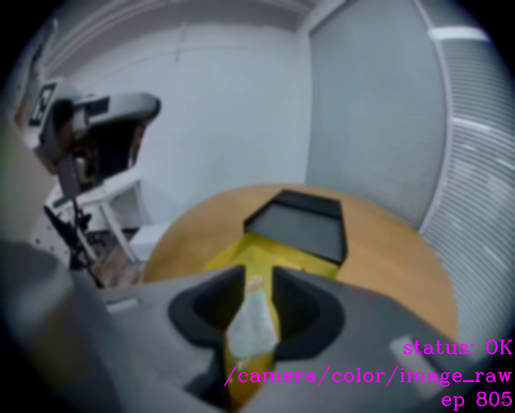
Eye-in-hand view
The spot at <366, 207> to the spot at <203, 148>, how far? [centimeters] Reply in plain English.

134.0 cm

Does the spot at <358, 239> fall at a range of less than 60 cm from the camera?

Yes.

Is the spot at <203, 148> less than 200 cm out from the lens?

Yes.

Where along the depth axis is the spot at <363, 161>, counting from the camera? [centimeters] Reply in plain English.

Around 58.4 cm.

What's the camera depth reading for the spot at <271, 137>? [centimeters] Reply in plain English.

112.1 cm or so.

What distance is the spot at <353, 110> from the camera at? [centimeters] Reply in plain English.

Somewhere near 54.6 cm.

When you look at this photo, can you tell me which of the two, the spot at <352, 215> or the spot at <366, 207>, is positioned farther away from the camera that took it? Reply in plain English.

The spot at <366, 207>, I'd say.

